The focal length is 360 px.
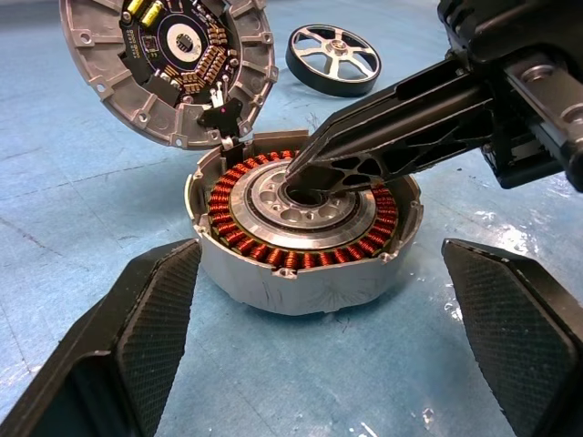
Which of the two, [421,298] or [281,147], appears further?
[281,147]

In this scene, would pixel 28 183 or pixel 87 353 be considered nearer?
pixel 87 353

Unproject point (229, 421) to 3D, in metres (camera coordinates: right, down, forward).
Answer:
(-0.018, 0.061, 0.109)

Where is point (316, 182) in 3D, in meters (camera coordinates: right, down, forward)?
(0.010, -0.015, 0.138)

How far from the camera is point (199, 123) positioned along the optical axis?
15.9 cm

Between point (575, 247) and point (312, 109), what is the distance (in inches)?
7.49

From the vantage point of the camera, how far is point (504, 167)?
0.116 metres

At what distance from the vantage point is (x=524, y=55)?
0.089 metres

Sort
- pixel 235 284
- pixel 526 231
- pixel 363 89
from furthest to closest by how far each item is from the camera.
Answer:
pixel 363 89 > pixel 526 231 > pixel 235 284

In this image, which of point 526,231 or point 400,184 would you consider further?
point 526,231

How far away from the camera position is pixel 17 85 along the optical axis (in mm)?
282

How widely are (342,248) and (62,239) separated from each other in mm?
126

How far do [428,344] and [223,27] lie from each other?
165mm

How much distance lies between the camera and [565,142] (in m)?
0.074

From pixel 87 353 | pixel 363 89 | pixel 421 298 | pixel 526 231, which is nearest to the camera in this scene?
pixel 87 353

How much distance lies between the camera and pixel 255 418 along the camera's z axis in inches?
4.33

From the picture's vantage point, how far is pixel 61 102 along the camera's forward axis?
0.865 ft

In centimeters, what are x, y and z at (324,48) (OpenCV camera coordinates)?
(3.1, -15.2, 31.2)

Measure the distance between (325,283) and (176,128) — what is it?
0.302ft

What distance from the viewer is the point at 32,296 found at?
0.457 ft

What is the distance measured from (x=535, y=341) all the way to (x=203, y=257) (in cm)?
10.3

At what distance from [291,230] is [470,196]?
0.124 meters

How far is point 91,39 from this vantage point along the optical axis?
12.9cm
